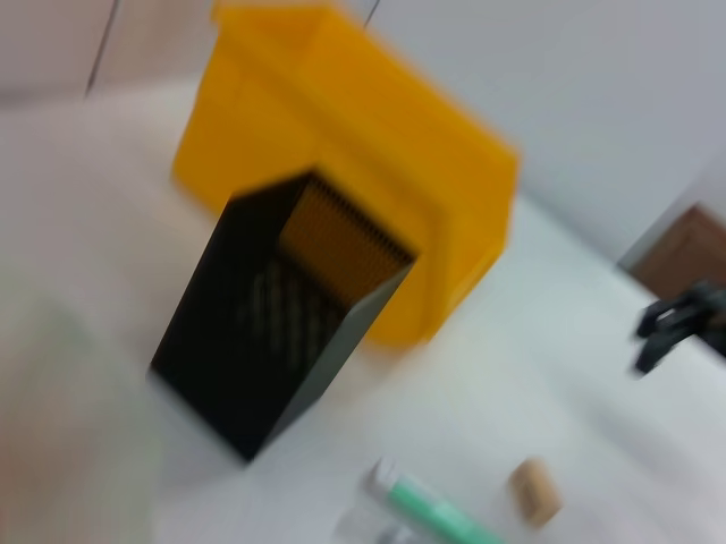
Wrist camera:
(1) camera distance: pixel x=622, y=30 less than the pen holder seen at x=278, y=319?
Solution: no
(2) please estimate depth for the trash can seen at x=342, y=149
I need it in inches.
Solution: ~16.6 in
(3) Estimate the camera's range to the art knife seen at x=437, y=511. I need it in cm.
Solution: ~40.8 cm
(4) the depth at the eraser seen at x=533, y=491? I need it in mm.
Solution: ~432 mm
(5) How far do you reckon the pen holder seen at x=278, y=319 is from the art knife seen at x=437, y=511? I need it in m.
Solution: ~0.174 m
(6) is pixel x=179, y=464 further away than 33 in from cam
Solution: no
